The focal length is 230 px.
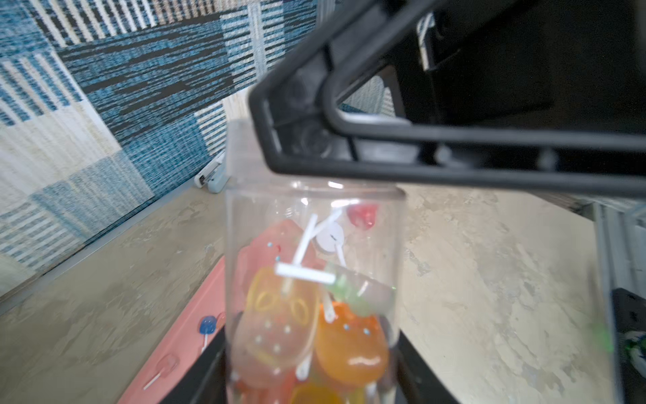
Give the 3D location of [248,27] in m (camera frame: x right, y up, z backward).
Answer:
(-0.133, 0.331, -0.474)

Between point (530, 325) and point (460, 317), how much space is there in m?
0.096

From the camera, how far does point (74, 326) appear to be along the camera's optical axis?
1.015ft

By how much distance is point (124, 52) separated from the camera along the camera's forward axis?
1.105 ft

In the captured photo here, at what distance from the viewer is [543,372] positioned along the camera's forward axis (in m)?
0.287

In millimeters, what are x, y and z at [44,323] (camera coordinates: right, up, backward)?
(-368, -166, -310)

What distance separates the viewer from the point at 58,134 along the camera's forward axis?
1.048 ft

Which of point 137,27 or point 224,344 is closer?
point 224,344

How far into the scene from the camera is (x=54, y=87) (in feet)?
0.975

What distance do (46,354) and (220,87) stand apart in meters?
0.476

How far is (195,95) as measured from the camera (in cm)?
45.0

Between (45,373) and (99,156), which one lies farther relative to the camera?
(99,156)

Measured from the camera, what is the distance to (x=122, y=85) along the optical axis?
1.157 feet

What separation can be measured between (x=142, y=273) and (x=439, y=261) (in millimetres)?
481

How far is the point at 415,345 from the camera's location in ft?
0.248

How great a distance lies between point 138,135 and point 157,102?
0.064m

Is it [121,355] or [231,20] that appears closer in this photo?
[121,355]
